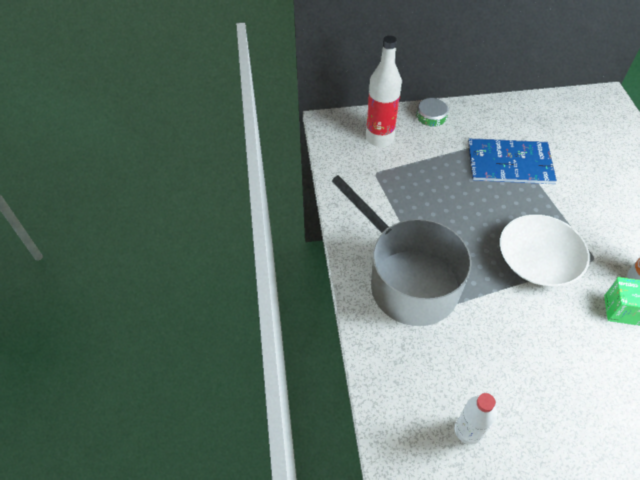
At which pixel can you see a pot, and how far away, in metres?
[414, 266], 1.307 metres

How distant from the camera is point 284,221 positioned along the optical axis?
2180 mm

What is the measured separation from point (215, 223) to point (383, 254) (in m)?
1.036

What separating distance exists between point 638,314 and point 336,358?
3.025 feet

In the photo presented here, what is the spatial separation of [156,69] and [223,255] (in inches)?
44.95

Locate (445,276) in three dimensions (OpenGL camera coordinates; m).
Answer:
(0.279, -0.081, -1.290)

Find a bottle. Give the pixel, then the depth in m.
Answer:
[383, 97], 1.405 m

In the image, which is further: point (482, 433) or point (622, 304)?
point (622, 304)

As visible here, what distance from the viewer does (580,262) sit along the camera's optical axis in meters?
1.278

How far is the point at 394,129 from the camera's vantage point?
1.515 m

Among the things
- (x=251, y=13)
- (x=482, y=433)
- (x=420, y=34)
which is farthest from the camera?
(x=251, y=13)

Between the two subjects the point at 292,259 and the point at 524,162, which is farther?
the point at 292,259

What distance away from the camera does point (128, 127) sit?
97.99 inches

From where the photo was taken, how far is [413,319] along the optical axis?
1.199 meters

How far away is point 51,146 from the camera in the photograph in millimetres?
2424

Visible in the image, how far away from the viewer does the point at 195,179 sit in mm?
2309

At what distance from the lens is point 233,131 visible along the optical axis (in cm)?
247.0

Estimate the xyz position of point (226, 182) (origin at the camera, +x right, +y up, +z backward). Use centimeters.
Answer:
(-37.0, 22.8, -229.8)

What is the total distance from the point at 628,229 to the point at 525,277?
33.7 cm
